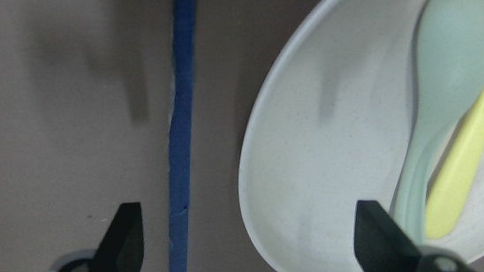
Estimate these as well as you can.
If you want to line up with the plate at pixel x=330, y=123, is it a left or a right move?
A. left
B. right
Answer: B
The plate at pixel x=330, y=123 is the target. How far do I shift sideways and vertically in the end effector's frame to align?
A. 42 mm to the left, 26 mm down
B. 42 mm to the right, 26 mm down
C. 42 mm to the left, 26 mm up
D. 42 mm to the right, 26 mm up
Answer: D
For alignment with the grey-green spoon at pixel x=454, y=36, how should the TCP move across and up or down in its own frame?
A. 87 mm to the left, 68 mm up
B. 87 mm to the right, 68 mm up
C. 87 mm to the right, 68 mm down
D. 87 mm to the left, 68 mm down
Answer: B
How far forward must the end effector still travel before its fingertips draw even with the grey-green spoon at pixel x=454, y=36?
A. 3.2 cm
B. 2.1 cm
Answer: A
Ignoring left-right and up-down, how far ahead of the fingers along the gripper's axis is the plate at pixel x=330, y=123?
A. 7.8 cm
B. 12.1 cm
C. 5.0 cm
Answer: C
